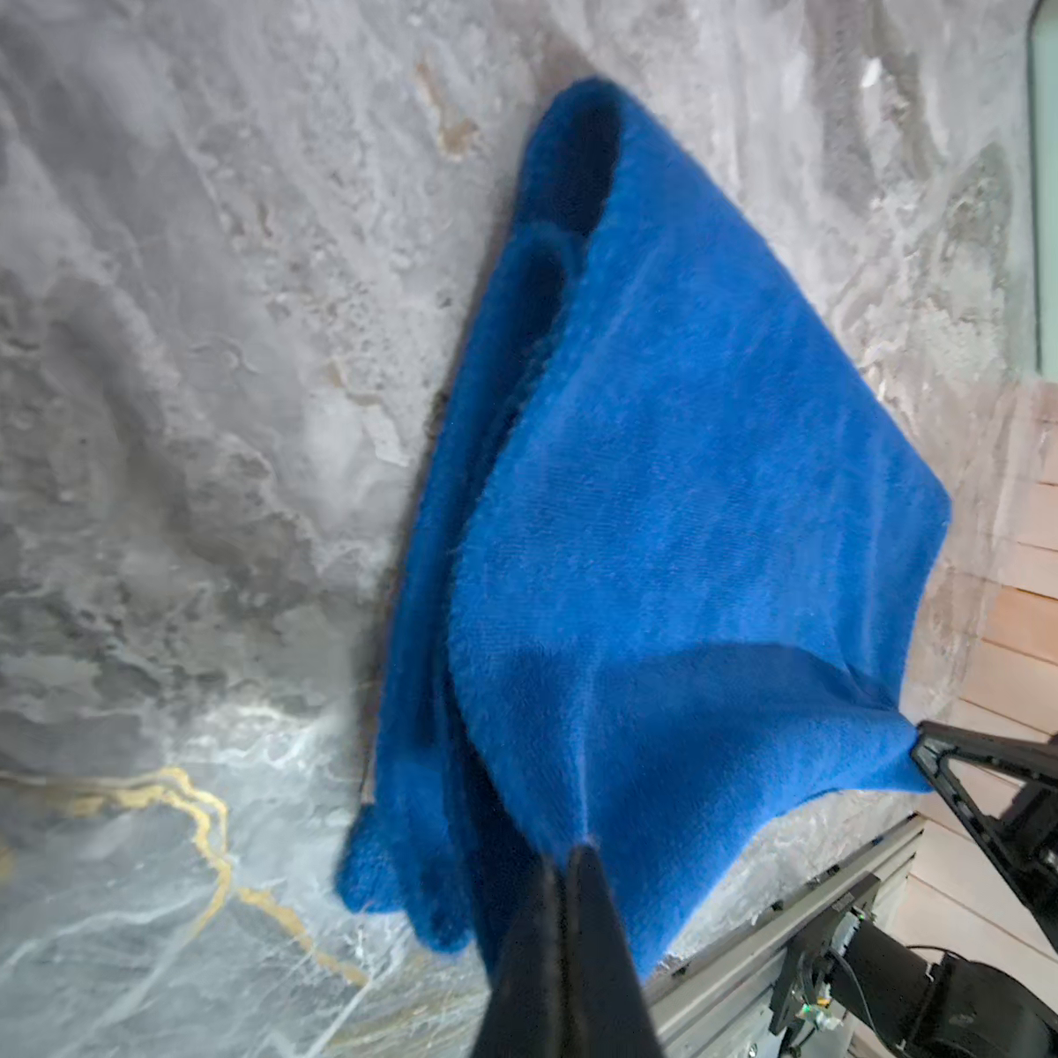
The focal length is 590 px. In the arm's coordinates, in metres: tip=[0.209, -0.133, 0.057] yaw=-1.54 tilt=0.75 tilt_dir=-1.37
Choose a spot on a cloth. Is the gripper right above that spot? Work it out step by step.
Cloth: at (652, 504)
Going straight down, the gripper lands at: (486, 816)
Offset right in the picture ≈ 0.068 m
Offset up in the picture ≈ 0.037 m
Picture right, in the arm's axes = (cos(yaw), sin(yaw)) = (cos(-1.54), sin(-1.54)) = (0.031, -1.000)
Picture up, in the arm's axes = (-sin(yaw), cos(yaw)) = (1.000, 0.031)
Move = offset right × picture right + offset up × picture up = 0.068 × (0.031, -1.000) + 0.037 × (1.000, 0.031) = (0.039, -0.067) m
Goal = tip + move = (0.209, -0.133) + (0.039, -0.067) = (0.248, -0.200) m
Distance to move = √(0.039² + (-0.067)²) = 0.078 m
Lined up (within 0.02 m)? 0.078 ≥ 0.02, so no
